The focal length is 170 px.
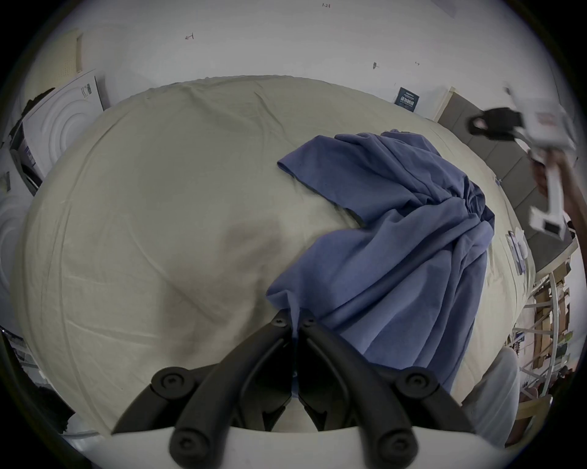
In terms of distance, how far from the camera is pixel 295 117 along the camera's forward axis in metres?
0.267

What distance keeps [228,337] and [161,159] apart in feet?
0.744

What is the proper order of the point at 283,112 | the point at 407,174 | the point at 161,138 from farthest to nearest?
the point at 283,112
the point at 161,138
the point at 407,174

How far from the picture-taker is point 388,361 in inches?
3.96

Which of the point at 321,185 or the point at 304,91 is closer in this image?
the point at 321,185

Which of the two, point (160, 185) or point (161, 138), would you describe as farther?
point (161, 138)

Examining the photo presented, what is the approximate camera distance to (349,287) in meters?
0.127

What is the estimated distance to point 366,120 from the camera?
33.5cm

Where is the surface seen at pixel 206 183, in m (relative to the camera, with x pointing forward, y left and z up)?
(0.160, 0.090, 0.053)

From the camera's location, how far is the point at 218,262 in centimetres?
12.5

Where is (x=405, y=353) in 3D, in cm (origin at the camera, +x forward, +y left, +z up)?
(10.2, -9.2, -9.8)

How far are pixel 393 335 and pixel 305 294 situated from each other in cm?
8.4

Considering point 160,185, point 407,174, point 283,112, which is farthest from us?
point 283,112

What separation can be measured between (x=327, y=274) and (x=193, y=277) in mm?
103

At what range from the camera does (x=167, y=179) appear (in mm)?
157

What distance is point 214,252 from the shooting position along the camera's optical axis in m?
0.128

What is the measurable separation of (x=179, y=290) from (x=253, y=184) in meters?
0.119

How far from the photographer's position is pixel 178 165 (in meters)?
0.170

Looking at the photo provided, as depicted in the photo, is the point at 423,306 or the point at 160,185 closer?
the point at 423,306

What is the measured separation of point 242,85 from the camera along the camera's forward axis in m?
0.391

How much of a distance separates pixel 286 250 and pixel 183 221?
0.095 meters

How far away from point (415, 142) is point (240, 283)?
318 mm

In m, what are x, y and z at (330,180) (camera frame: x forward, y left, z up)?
(0.183, -0.041, 0.060)
